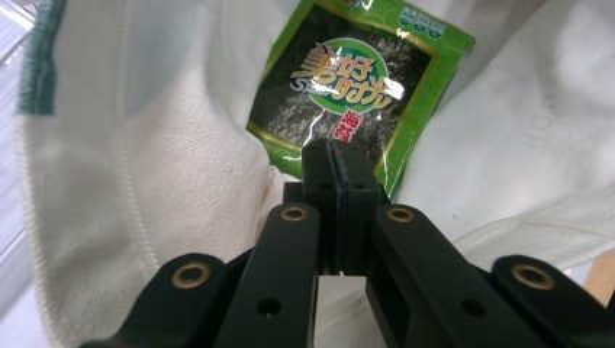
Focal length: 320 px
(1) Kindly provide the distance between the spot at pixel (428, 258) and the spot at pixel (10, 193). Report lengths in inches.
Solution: approx. 9 in
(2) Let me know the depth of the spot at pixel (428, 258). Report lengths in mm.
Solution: approx. 63 mm
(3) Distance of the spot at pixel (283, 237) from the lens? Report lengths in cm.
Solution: approx. 7 cm
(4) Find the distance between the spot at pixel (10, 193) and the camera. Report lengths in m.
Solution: approx. 0.18 m
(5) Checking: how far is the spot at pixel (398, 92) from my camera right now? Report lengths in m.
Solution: approx. 0.18 m
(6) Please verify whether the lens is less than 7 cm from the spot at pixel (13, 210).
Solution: no
